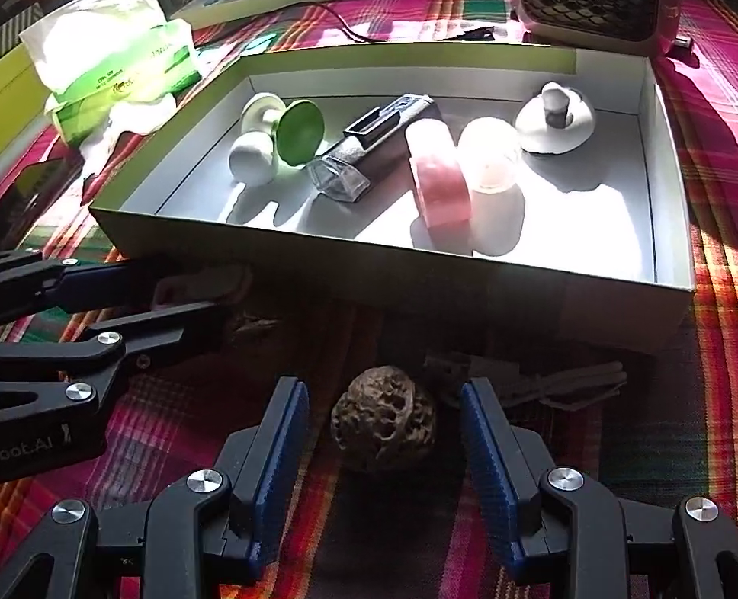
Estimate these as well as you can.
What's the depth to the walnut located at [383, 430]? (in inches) 4.6in
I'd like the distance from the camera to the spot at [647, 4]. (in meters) 0.200m
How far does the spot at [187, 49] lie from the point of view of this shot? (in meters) 0.323m
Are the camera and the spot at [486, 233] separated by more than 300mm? no
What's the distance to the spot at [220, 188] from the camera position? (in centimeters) 23.2cm
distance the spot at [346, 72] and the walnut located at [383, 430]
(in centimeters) 20.9cm
